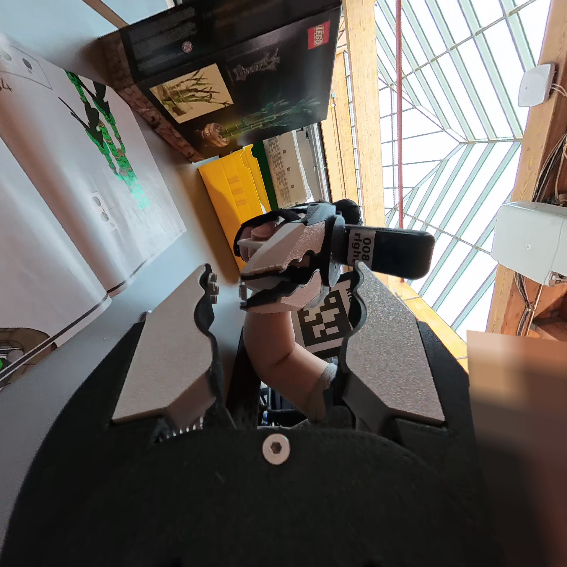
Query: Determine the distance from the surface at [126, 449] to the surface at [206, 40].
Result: About 36.4 centimetres.
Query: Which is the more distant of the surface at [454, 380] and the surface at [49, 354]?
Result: The surface at [49, 354].
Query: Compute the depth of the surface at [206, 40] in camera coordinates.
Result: About 25.6 centimetres.
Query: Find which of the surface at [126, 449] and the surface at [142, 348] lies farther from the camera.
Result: The surface at [142, 348].
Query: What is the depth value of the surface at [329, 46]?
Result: About 28.5 centimetres.
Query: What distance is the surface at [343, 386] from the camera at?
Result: About 7.2 centimetres.
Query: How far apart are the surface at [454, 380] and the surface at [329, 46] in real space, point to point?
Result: About 38.0 centimetres.
